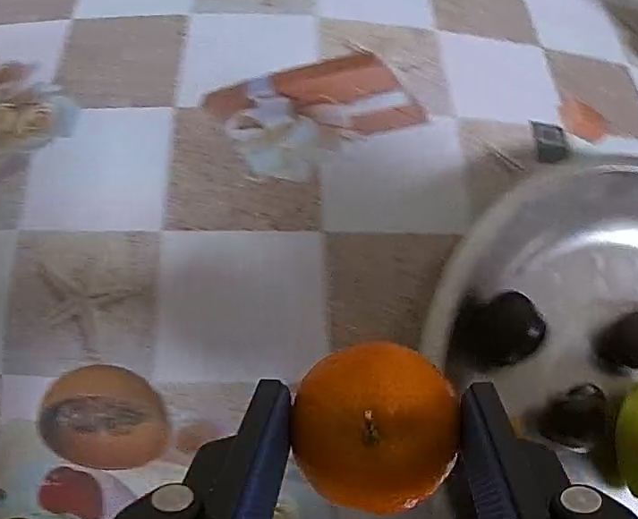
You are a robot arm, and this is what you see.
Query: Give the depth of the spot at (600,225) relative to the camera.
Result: 0.237 metres.
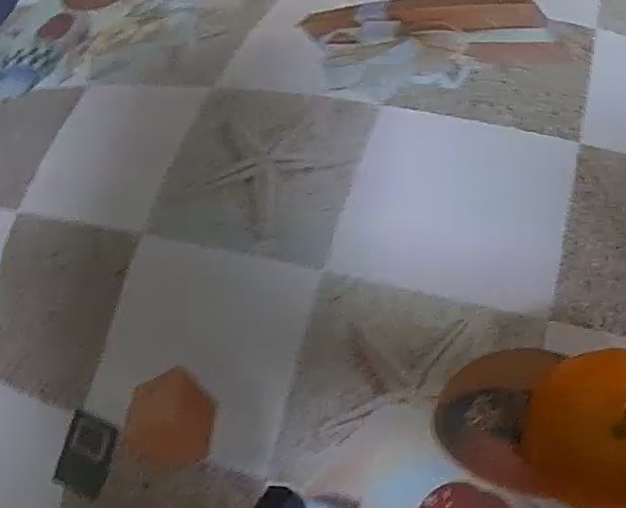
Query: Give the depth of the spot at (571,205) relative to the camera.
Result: 0.164 metres.
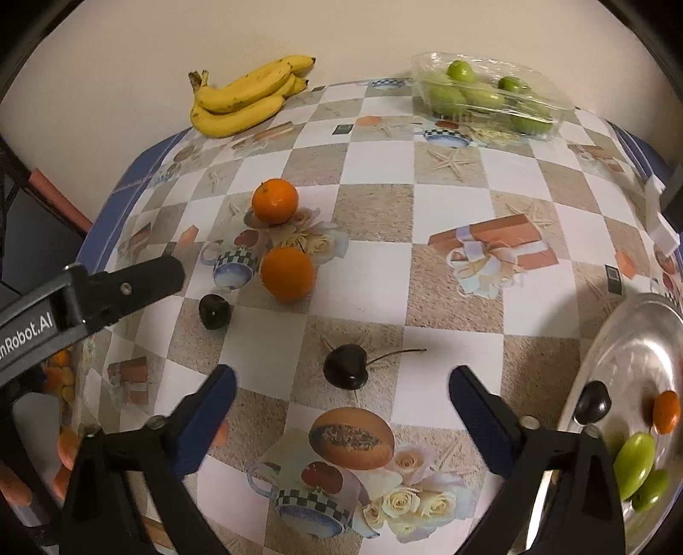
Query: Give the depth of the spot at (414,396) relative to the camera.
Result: 0.145 metres.
